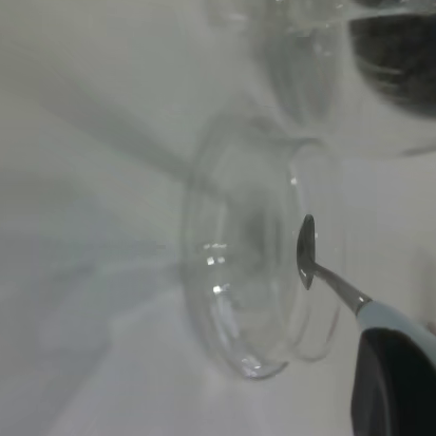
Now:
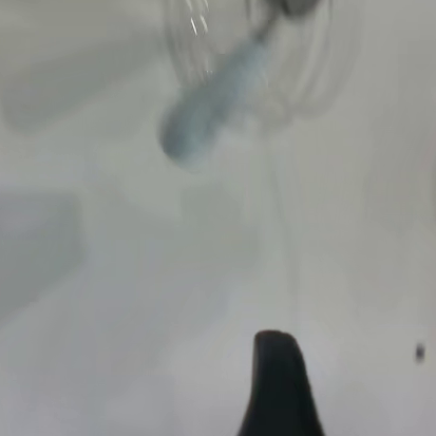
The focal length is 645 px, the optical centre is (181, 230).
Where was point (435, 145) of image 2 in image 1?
hidden
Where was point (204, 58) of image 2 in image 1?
[218, 303]
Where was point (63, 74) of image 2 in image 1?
[97, 335]
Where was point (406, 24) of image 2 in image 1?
[369, 255]
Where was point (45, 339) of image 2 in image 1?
out of view
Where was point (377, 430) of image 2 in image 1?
out of view
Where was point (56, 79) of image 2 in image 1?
[90, 342]
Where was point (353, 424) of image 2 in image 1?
out of view
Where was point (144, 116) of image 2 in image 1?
[166, 370]
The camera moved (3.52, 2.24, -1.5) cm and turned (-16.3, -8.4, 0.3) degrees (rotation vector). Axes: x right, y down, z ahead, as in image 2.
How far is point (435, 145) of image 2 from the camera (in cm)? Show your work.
Match in image 1: hidden, so can't triangulate
Estimated depth: about 40.1 cm
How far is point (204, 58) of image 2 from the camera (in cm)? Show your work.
Match in image 1: (218, 303)
Lens distortion: small
With the camera's turn undone = (218, 303) rotated by (16.3, 8.4, -0.3) degrees = (316, 117)
Shift in x = 316 - 204 = 112 px
Pixels from centre = 316 - 181 = 135 px
Depth = (focal length * move right - pixels from centre * move ahead) / shift = (645 * 3.52 - 135 * (-1.5)) / 112 = (2270.4 - (-202.5)) / 112 = 2472.9 / 112 = 22.1 cm
